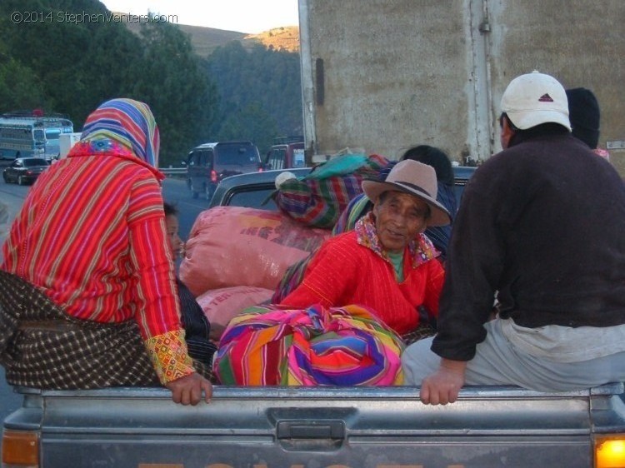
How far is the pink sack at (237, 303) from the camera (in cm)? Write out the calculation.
Edge pixels: (211, 323), (268, 289)
Physical size ≈ 31.1 cm
Size in pixels = sqrt((268 - 211)^2 + (323 - 289)^2) = 66 px
Focal length ≈ 940 px
Depth = focal length * physical size / size in pixels = 940 * 31.1 / 66 = 442.9 cm
